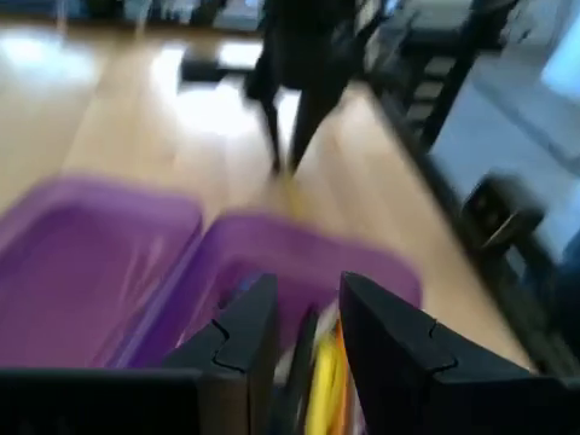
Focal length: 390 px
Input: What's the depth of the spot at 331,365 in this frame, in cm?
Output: 22.9 centimetres
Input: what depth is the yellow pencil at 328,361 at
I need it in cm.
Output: 22.9 centimetres
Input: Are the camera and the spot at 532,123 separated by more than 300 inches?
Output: No
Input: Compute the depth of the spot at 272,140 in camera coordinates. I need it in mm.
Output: 355 millimetres
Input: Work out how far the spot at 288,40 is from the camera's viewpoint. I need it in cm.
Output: 28.2 centimetres
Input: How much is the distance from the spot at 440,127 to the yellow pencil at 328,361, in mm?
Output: 660 millimetres
